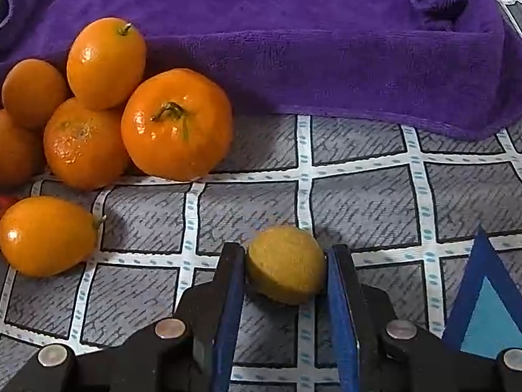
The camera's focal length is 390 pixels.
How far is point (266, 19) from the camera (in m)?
0.201
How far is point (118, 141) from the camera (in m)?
0.145
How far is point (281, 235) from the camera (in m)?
0.113
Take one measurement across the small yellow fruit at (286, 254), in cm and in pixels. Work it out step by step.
True size ≈ 2.4 cm
Endpoints: (286, 225), (286, 304)
Apparent size = 304 - 225 = 79 px
